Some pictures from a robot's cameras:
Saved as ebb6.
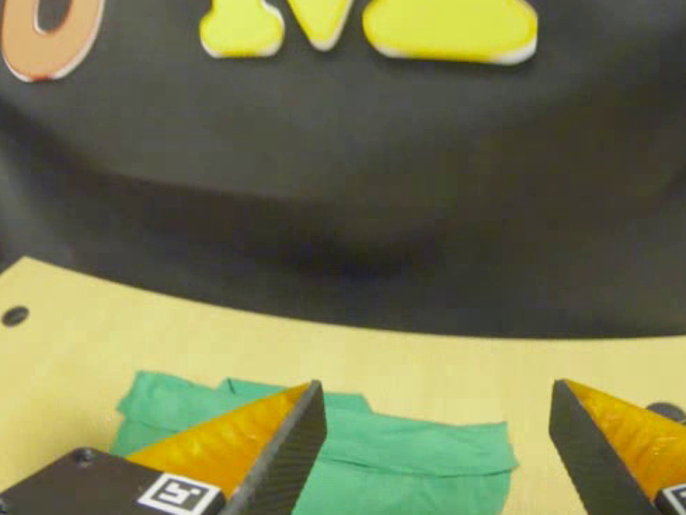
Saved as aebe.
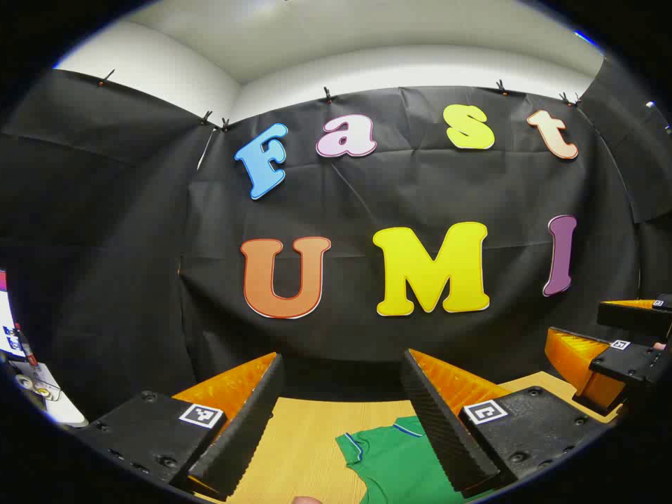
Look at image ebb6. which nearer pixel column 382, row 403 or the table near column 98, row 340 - Pixel column 382, row 403
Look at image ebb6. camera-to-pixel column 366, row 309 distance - 57 cm
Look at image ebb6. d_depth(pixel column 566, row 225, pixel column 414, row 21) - 9 cm
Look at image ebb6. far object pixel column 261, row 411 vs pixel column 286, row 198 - Pixel column 286, row 198
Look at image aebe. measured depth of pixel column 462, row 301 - 51 cm
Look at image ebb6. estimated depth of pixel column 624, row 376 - 42 cm
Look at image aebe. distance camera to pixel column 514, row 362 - 46 cm
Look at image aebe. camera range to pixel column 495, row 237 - 50 cm
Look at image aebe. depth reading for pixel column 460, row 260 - 52 cm
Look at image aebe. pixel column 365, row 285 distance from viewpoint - 58 cm
